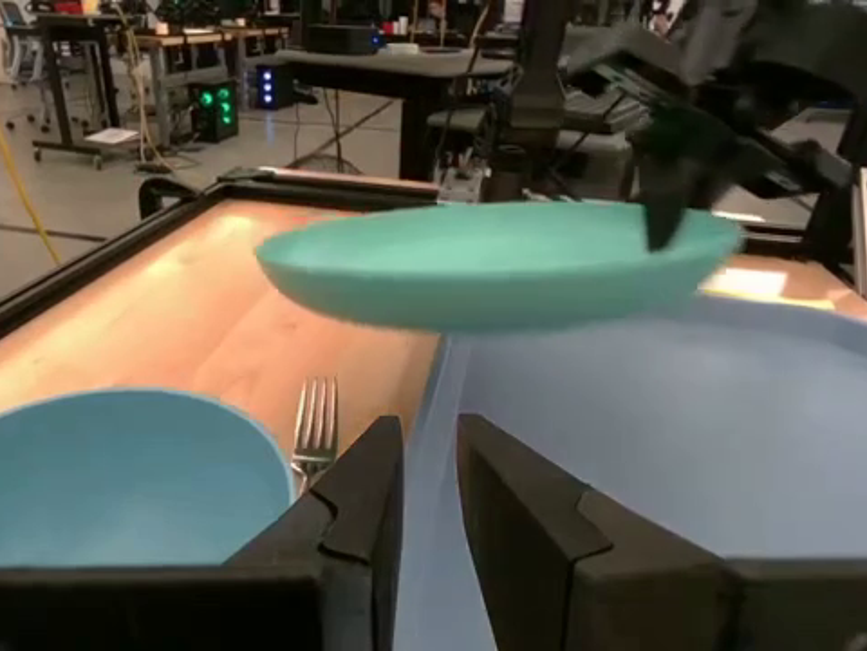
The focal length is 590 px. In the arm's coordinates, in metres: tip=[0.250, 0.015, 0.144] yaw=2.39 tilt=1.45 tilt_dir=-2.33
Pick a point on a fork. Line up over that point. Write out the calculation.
Fork: at (313, 420)
Going straight down, the gripper lands: below the picture
Error right in the picture ≈ -0.037 m
Error up in the picture ≈ 0.220 m
Picture right, in the arm's axes = (cos(yaw), sin(yaw)) = (cos(2.39), sin(2.39)) = (-0.731, 0.683)
Picture up, in the arm's axes = (-sin(yaw), cos(yaw)) = (-0.683, -0.731)
Move = error right · picture right + error up · picture up = -0.037 · (-0.731, 0.683) + 0.220 · (-0.683, -0.731) = (-0.123, -0.186) m
Target = tip + move = (0.250, 0.015) + (-0.123, -0.186) = (0.127, -0.171) m
Distance to move = √((-0.123)² + (-0.186)²) = 0.223 m
Already lined up (within 0.02 m)? 0.223 ≥ 0.02, so no
